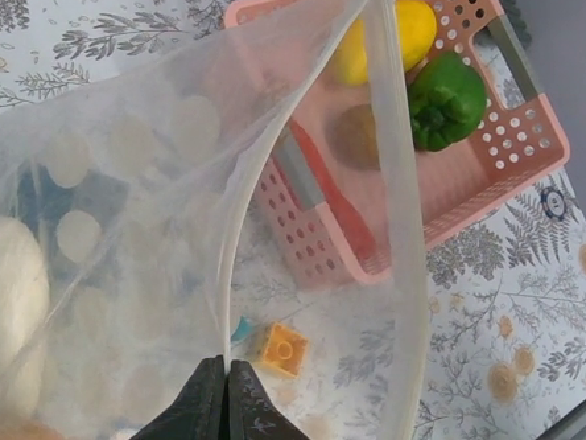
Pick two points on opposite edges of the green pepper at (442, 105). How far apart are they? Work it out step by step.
True span ~ 6.6 cm
Edge pixels: (416, 79), (470, 133)
Apparent span = sqrt((470 - 416)**2 + (133 - 79)**2) = 76 px
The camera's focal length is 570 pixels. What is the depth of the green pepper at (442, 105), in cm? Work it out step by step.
Distance from the camera = focal length * true span / apparent span = 570 * 6.6 / 76 = 49.5 cm
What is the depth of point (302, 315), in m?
0.451
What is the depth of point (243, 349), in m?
0.419
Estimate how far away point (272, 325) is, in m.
0.415
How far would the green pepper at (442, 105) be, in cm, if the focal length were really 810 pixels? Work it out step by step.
Distance from the camera = focal length * true span / apparent span = 810 * 6.6 / 76 = 70.3 cm
